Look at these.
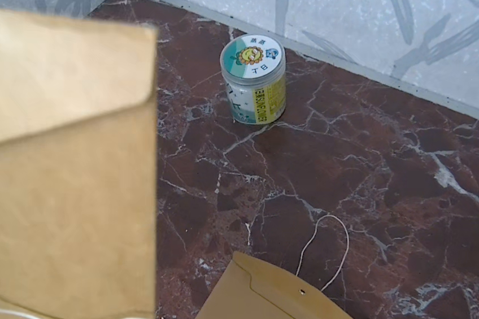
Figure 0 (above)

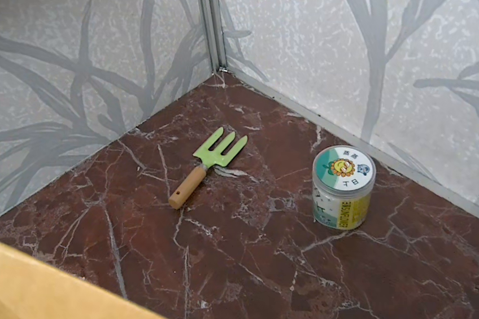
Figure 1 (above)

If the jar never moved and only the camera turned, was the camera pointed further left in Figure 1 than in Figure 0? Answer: yes
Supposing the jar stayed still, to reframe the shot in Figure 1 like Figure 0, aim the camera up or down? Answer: down
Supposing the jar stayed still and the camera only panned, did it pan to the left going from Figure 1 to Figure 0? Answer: no
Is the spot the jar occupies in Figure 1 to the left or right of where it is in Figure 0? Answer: right
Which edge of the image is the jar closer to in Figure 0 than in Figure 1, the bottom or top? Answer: top
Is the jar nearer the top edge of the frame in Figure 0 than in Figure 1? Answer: yes
